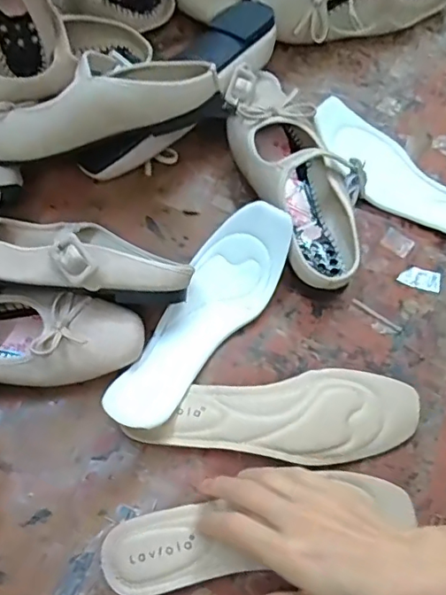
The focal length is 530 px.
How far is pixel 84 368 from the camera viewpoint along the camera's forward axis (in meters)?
0.406

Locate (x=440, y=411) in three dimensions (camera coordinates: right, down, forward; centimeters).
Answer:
(18.1, 9.5, 43.9)

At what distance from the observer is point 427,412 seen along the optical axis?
440mm

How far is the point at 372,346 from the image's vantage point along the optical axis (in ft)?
1.531

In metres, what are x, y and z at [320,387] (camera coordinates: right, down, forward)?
(0.079, 0.073, 0.424)

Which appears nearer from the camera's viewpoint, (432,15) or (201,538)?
(201,538)

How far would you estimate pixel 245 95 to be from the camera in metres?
0.523

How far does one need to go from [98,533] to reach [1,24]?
1.440 feet

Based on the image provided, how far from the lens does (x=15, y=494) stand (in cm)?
38.5

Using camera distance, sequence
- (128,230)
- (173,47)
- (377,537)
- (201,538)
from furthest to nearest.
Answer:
(173,47), (128,230), (201,538), (377,537)

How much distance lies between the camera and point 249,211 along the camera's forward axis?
0.454 m

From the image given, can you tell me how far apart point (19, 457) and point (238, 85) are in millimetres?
383

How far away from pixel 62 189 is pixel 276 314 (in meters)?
0.237

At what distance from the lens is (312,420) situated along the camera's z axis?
0.413 m

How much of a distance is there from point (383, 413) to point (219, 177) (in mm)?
279

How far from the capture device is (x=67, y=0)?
59.1cm

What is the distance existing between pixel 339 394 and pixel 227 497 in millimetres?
129

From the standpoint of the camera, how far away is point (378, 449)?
418 mm

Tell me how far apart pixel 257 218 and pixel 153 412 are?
182 millimetres

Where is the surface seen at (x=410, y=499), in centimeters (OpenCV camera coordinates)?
(14.4, 15.6, 39.8)

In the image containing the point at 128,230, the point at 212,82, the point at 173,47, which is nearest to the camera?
the point at 212,82

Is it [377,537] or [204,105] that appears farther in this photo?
[204,105]

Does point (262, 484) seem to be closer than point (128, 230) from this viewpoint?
Yes
